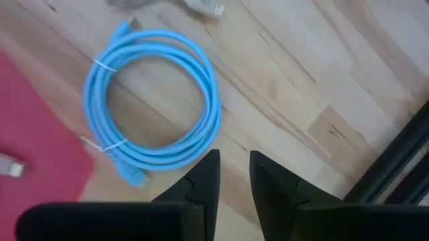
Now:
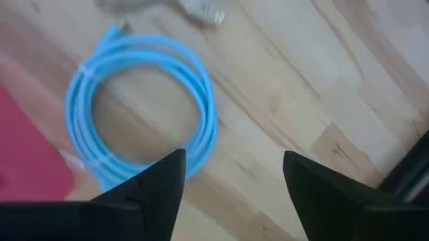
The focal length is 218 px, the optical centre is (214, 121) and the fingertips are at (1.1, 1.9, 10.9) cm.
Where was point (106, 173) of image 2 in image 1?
[122, 156]
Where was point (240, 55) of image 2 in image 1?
[239, 45]
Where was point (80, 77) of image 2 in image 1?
[96, 70]
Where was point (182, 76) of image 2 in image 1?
[187, 66]
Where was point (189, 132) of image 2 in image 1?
[195, 118]
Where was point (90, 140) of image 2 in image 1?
[107, 126]
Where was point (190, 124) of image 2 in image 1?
[196, 111]
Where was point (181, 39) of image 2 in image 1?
[185, 32]
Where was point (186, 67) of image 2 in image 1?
[190, 57]
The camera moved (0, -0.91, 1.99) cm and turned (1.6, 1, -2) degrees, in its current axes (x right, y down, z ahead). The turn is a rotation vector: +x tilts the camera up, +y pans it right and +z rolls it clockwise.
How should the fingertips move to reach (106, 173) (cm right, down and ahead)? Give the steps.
Same point in image 1: (122, 156)
Lens distortion: small
With the camera's turn undone = (122, 156) rotated by (-1.6, -1, 2) degrees = (116, 159)
Parallax in y = 159 - 173 = -14 px
Pixels from centre = 159 - 121 = 38 px
Depth = (focal length * move down - pixels from centre * move ahead) / parallax = (218 * (-0.91) - 38 * 1.99) / (-14) = (-198.38 - 75.62) / (-14) = -274 / (-14) = 19.6 cm
Right of the camera = (x - centre x) * depth / focal length = (106 - 214) * 19.6 / 218 = -9.7 cm
Down from the camera = (y - centre y) * depth / focal length = (173 - 121) * 19.6 / 218 = 4.7 cm
From the fingertips = (right, down, depth) - fingertips = (-9.7, 4.7, 19.6) - (1.1, 1.9, 10.9) = (-10.8, 2.8, 8.7) cm
Would the fingertips close on that exact spot? no
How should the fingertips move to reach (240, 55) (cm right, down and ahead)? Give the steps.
Same point in image 1: (239, 45)
Lens distortion: small
With the camera's turn undone = (239, 45) rotated by (-1.6, -1, 2) degrees = (237, 53)
Parallax in x = 237 - 240 = -3 px, too small to triangulate
Depth: about 21.9 cm
Right of the camera = (x - centre x) * depth / focal length = (240 - 214) * 21.9 / 218 = 2.6 cm
Down from the camera = (y - centre y) * depth / focal length = (55 - 121) * 21.9 / 218 = -6.6 cm
From the fingertips = (right, down, depth) - fingertips = (2.6, -6.6, 21.9) - (1.1, 1.9, 10.9) = (1.5, -8.5, 11.0) cm
Would the fingertips close on that exact spot? no
